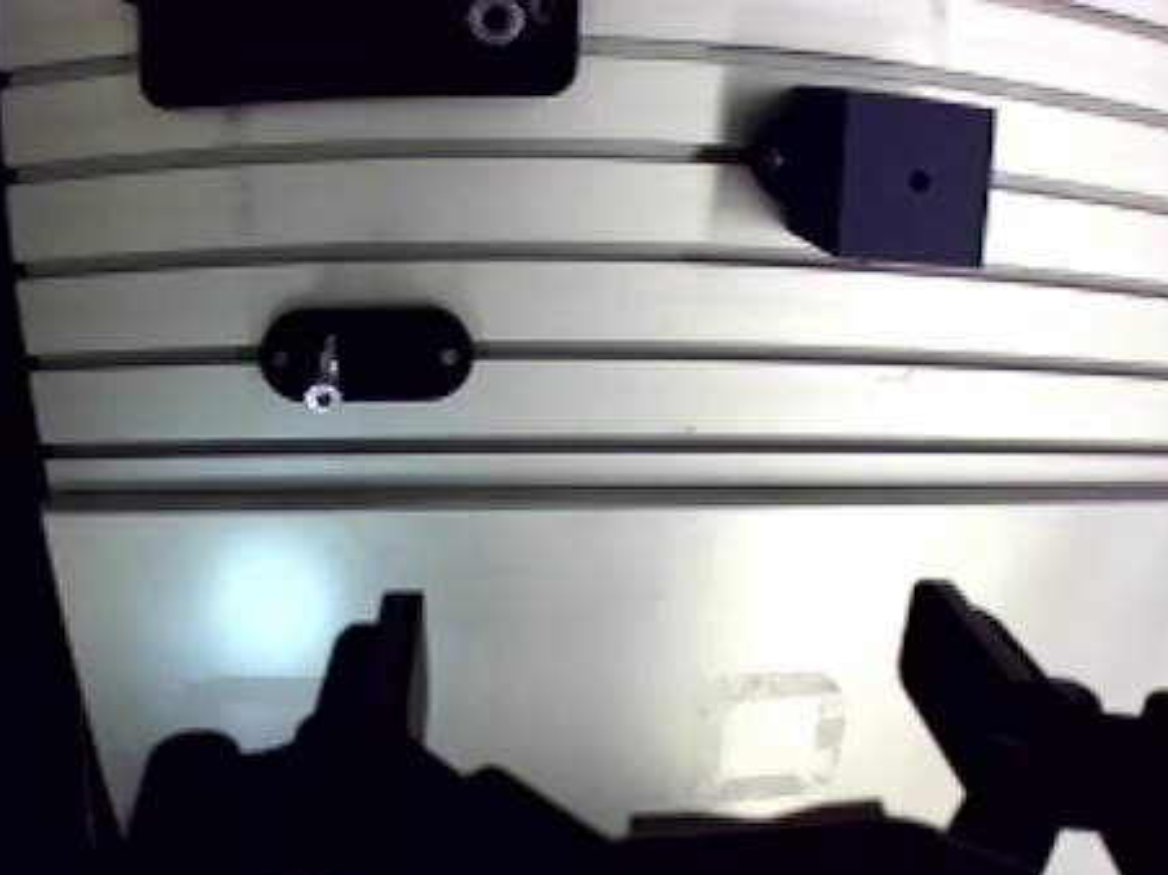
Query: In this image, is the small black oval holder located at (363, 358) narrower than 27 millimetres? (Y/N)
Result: N.
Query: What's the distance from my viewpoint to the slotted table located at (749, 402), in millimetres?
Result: Roughly 502 millimetres.
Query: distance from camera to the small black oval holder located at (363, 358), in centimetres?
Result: The small black oval holder located at (363, 358) sits about 46.6 centimetres away.
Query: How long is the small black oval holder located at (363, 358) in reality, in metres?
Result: 0.106 metres end to end.
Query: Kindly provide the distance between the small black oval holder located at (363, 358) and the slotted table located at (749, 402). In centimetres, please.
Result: Close to 19.8 centimetres.
